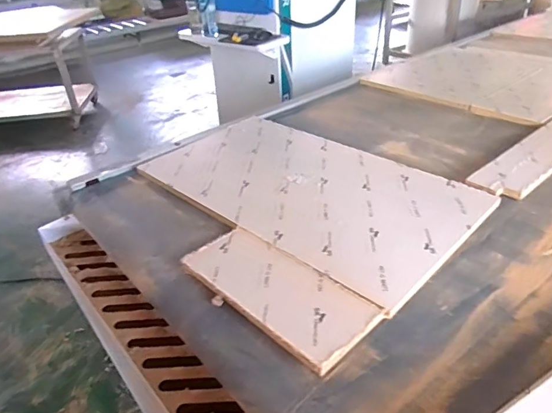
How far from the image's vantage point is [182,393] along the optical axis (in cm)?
81.9

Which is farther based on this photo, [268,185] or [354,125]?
[354,125]

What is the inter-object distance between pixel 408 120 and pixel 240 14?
4.501 feet

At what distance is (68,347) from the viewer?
6.993 ft

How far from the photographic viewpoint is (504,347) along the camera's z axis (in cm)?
71.0

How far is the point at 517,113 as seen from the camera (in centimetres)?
150.9

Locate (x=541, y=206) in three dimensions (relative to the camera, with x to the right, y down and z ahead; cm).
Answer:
(61.6, 0.0, 104.5)

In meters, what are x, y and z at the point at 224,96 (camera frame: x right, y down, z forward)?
(-0.332, -0.703, 2.813)

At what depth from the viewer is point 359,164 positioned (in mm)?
1219

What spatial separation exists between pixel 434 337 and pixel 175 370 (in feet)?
1.651

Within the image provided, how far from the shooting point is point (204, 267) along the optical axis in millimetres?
869

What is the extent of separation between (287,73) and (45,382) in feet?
6.730

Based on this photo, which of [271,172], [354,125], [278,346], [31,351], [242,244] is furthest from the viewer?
[31,351]

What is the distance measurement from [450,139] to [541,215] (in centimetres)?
48.9

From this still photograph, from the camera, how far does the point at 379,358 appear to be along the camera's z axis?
0.701 metres

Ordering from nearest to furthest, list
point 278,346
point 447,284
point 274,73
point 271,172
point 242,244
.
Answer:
point 278,346 < point 447,284 < point 242,244 < point 271,172 < point 274,73

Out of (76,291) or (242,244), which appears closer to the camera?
(242,244)

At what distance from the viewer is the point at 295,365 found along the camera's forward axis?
2.258ft

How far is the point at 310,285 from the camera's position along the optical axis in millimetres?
818

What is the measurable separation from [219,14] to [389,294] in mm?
2186

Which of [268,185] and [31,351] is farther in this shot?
[31,351]

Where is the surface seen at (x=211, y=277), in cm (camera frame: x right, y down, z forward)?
(-12.4, 13.5, 85.0)

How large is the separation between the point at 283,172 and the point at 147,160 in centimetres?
41.7
